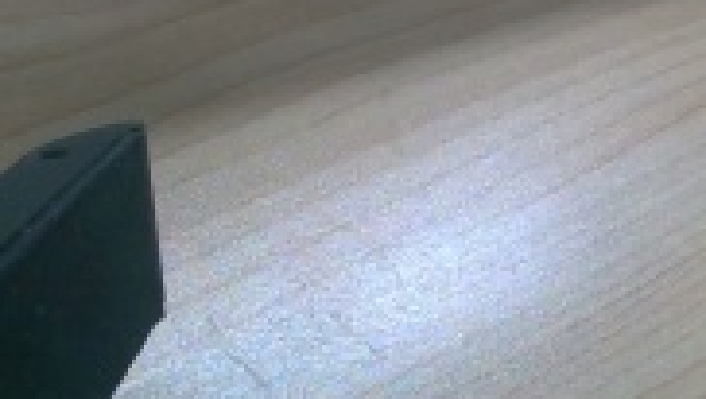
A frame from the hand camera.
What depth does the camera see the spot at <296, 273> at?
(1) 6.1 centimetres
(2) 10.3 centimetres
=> (2)
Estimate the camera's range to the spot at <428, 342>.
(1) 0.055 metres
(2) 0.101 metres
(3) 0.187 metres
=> (2)
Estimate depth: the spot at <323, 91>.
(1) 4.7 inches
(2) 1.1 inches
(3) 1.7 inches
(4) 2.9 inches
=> (1)
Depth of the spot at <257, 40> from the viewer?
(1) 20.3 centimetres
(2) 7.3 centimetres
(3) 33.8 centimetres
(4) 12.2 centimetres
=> (4)
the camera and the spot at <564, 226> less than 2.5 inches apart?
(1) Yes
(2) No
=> (2)
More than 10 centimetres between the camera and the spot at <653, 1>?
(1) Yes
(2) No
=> (1)
